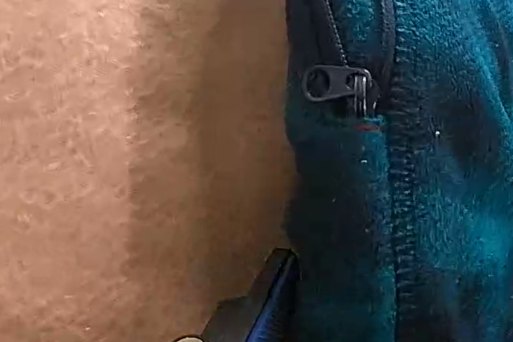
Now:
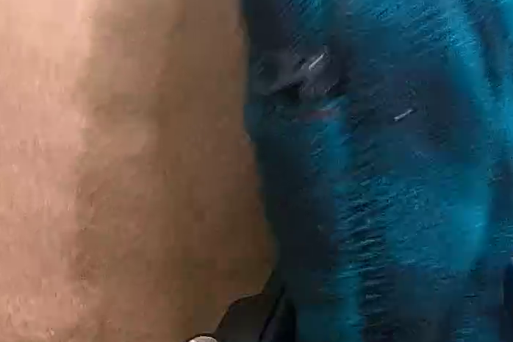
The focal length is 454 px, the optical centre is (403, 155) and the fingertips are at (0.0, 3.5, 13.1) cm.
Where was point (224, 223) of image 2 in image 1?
[259, 223]
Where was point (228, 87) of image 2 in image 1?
[266, 91]
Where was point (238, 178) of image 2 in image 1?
[274, 180]
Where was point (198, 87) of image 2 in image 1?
[235, 88]
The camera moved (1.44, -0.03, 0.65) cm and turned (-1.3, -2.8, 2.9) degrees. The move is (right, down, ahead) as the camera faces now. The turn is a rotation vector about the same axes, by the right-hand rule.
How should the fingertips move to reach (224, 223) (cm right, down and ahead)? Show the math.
Match in image 1: (259, 223)
Lens distortion: too large to triangulate
Estimated depth ≈ 11.2 cm
Right of the camera ≈ -4.7 cm
Down from the camera ≈ 1.8 cm
From the fingertips = (right, down, depth) - fingertips = (-4.7, 1.8, 11.2) - (0.0, 3.5, 13.1) = (-4.7, -1.7, -1.9) cm
If I closed now, would that point be between the fingertips? no
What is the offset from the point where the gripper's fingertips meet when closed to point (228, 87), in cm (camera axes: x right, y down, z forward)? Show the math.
Match in image 1: (266, 91)
Lens distortion: too large to triangulate
Estimated depth ≈ 12.0 cm
Right of the camera ≈ -4.9 cm
Down from the camera ≈ -1.9 cm
From the fingertips = (right, down, depth) - fingertips = (-4.9, -1.9, 12.0) - (0.0, 3.5, 13.1) = (-4.9, -5.4, -1.1) cm
If I closed now, would that point be between the fingertips? no
